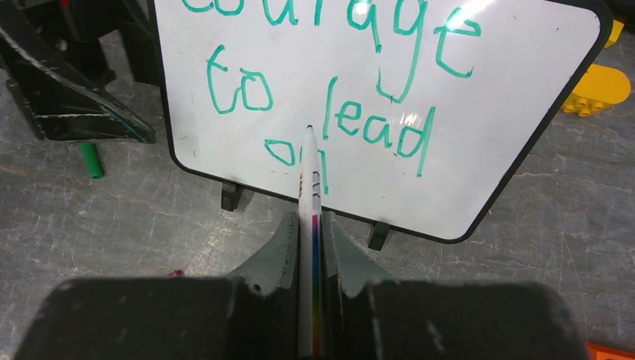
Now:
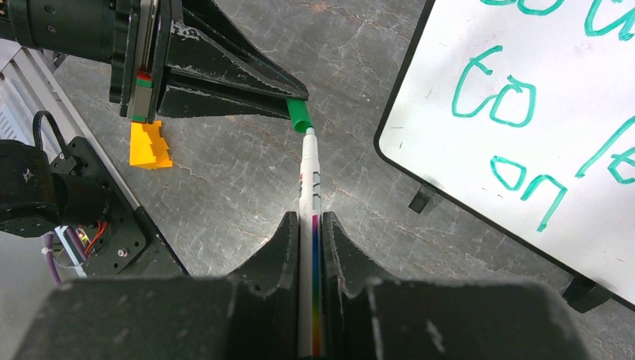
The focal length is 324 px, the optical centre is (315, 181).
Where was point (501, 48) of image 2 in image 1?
[223, 47]
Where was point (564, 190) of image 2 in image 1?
[323, 152]
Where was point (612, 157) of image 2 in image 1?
[336, 116]
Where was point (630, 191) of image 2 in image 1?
[360, 140]
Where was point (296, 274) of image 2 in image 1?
on the gripper
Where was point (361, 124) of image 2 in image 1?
[164, 145]
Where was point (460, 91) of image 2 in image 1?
[213, 91]
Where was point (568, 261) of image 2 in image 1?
[356, 211]
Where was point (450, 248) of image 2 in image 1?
[272, 234]
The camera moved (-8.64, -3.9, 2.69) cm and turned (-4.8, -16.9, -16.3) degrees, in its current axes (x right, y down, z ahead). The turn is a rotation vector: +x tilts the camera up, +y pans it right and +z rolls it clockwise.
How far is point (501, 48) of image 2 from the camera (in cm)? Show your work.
Same point in image 1: (223, 47)
Lens distortion: small
With the camera's turn undone = (223, 47) rotated by (4.8, 16.9, 16.3) degrees = (364, 10)
Shift in x = 364 - 501 = -137 px
Pixels from centre = 364 - 315 = 49 px
Depth = (focal length · move right - pixels from centre · move ahead) / shift = (324 · (-8.64) - 49 · 2.69) / (-137) = (-2799.36 - 131.81) / (-137) = -2931.17 / (-137) = 21.4 cm
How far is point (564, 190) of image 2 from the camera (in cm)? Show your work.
Same point in image 1: (323, 152)
Lens distortion: small
With the camera's turn undone = (323, 152) rotated by (4.8, 16.9, 16.3) degrees = (434, 140)
Shift in x = 434 - 564 = -130 px
Pixels from centre = 434 - 315 = 119 px
Depth = (focal length · move right - pixels from centre · move ahead) / shift = (324 · (-8.64) - 119 · 2.69) / (-130) = (-2799.36 - 320.11) / (-130) = -3119.47 / (-130) = 24.0 cm
